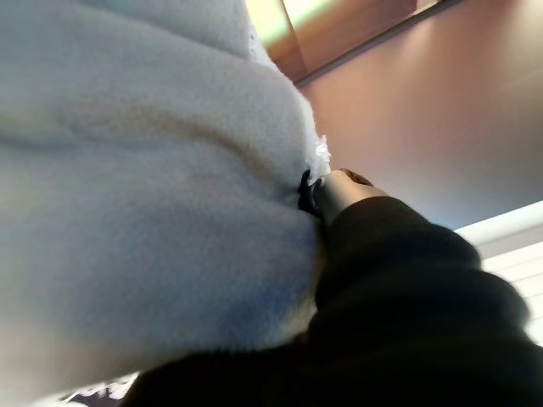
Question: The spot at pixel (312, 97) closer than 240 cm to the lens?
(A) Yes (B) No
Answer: (A) Yes

